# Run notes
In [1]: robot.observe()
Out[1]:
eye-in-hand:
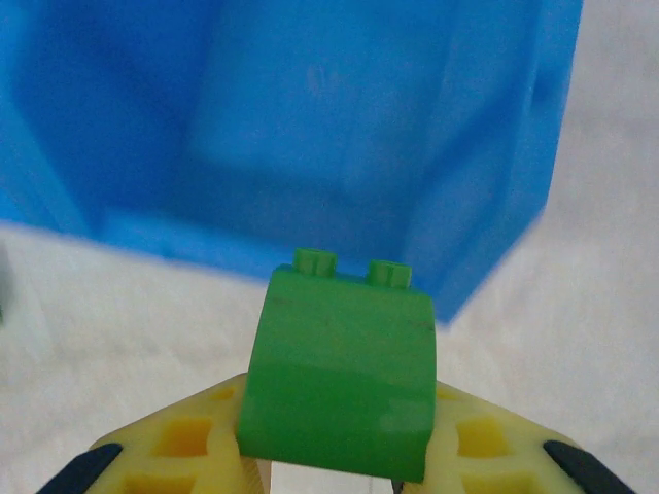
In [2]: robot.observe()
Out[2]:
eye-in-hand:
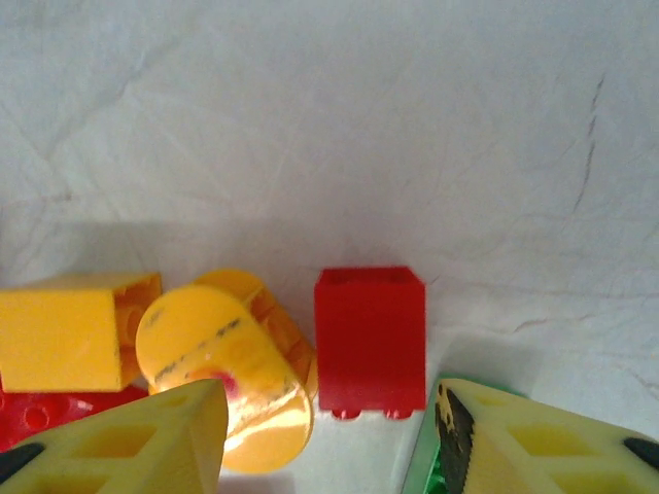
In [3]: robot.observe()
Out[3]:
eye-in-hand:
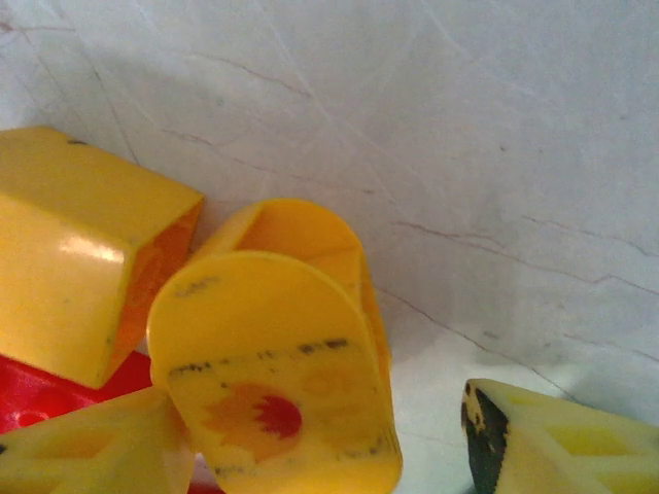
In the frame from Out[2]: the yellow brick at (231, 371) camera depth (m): 0.12
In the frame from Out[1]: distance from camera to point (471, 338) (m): 0.21
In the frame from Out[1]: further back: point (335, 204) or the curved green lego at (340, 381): point (335, 204)
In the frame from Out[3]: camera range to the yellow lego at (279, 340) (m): 0.06
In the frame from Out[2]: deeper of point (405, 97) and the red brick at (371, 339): point (405, 97)
